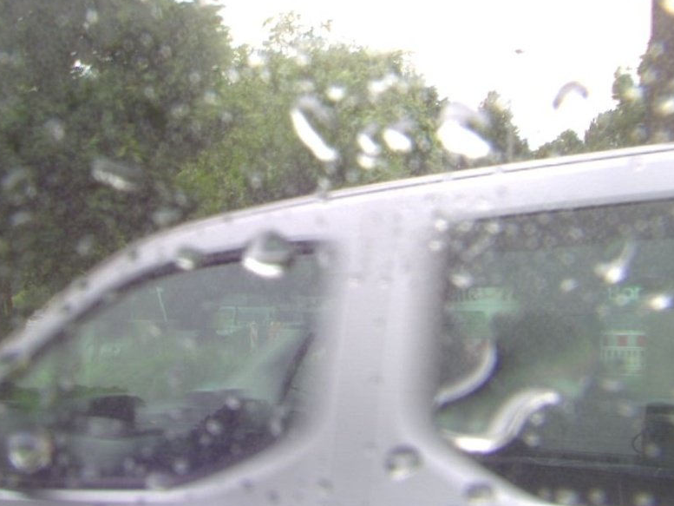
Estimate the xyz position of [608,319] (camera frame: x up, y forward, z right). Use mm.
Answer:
(-112, 1495, 457)

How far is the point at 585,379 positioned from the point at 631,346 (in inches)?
3.6

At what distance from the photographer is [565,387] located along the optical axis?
4.93 ft

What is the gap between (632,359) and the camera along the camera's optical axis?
145cm

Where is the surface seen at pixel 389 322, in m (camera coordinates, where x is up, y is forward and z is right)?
(-0.12, 1.59, 0.09)

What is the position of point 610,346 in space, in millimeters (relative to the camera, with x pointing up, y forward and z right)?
(-158, 1507, 465)

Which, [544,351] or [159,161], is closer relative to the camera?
[544,351]

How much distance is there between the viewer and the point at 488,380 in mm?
1603

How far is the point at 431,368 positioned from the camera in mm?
1628

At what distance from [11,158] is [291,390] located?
9232 mm

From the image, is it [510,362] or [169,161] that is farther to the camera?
[169,161]

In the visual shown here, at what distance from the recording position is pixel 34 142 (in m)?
10.1

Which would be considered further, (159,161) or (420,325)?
(159,161)

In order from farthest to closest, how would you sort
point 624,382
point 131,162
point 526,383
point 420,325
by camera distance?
1. point 131,162
2. point 420,325
3. point 526,383
4. point 624,382

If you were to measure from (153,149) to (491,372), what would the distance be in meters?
9.59

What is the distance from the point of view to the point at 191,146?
11.4 meters

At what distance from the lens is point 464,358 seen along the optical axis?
1.59 metres

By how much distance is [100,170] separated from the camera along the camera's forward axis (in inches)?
406

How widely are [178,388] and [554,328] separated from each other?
92 centimetres

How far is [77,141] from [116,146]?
0.48m

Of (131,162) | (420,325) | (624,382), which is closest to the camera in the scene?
(624,382)

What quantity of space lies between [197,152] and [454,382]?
10122 millimetres

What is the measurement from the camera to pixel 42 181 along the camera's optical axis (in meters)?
11.4
